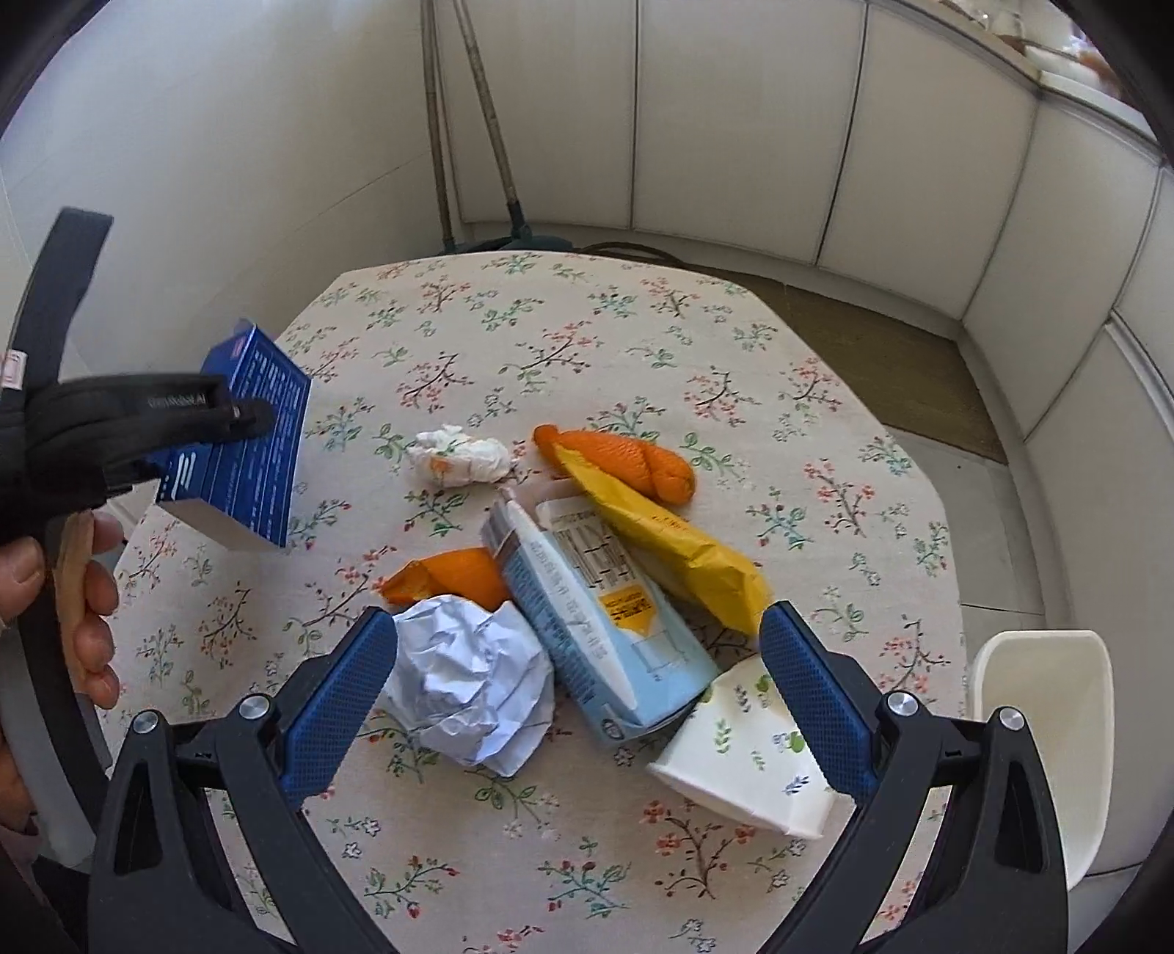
Input: Along the camera axes (x forward, y right, z down), how far is the orange peel from the camera in each direction? Give signed values in mm.
Output: (244, 28, -15)
Input: How many mm is the crumpled paper ball from the camera along each axis? The axes are x forward, y right, z down; give signed x, y, z.
Output: (130, -34, 62)
Input: Hey, could you tell me where the white paper cup sits relative to the gripper camera? Give me x, y, z in mm, with the axes defined as x forward, y right, z down.
Output: (141, 62, 103)
Input: From the gripper camera's point of view, where exactly is the yellow wrapper? Please answer with x, y, z in mm using the axes x forward, y right, z down.
Output: (174, 35, 23)
Input: how far is the small white tissue wad from the camera along each axis (x forward, y right, z down)? give three numbers in mm.
Output: (244, -64, -15)
